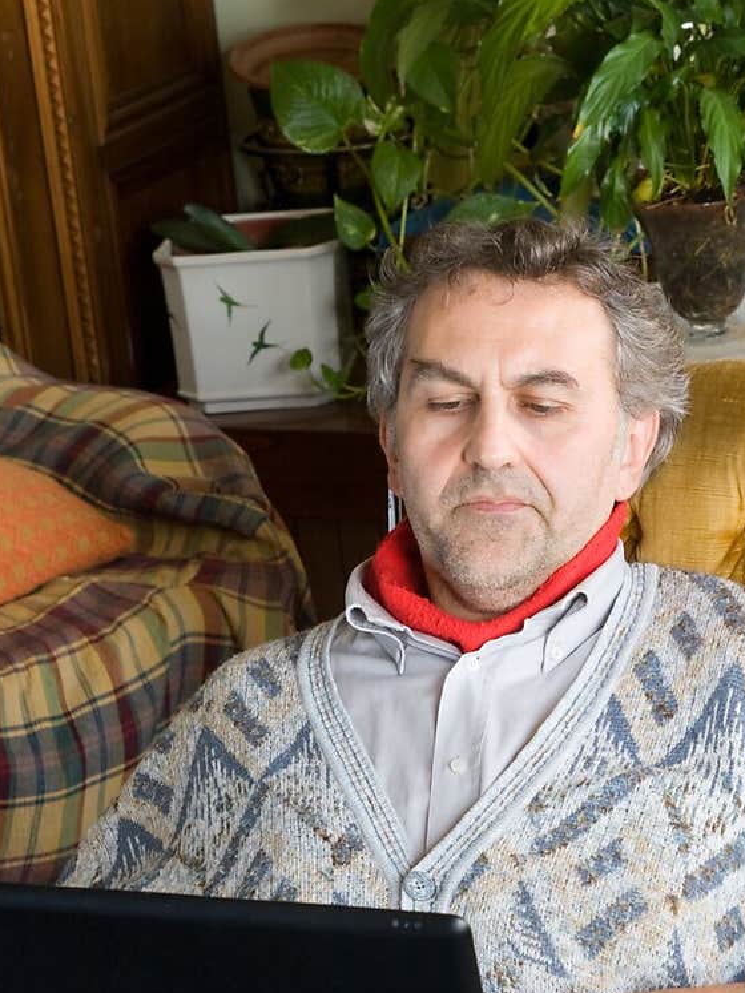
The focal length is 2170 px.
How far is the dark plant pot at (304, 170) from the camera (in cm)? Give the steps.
Endpoints: (239, 148), (369, 154)
True span ≈ 22.5 cm
Span in pixels = √((369 - 239)² + (154 - 148)²) = 130 px
Depth = focal length × true span / span in pixels = 2170 × 22.5 / 130 = 375.6 cm
